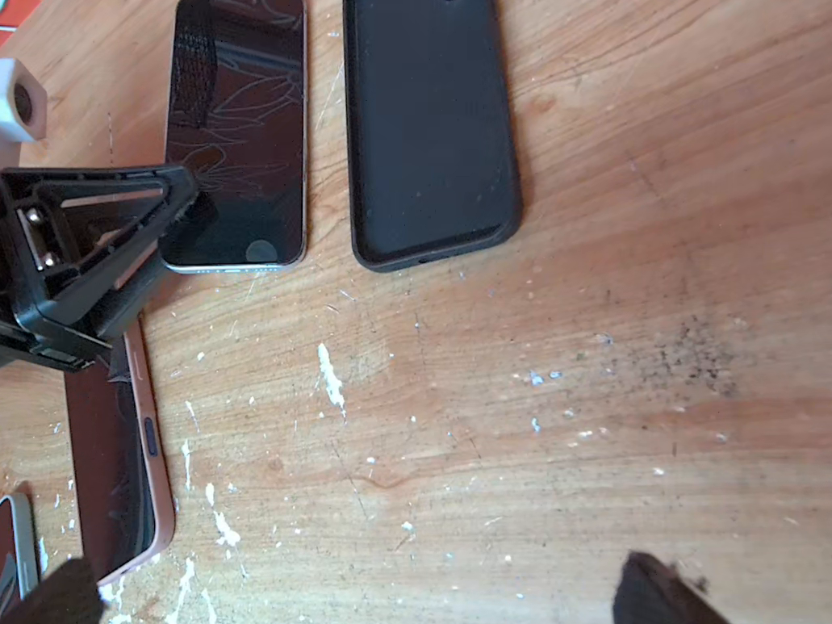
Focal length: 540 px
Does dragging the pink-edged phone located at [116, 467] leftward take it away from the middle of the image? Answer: Yes
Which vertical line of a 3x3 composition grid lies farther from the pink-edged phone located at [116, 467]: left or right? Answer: Right
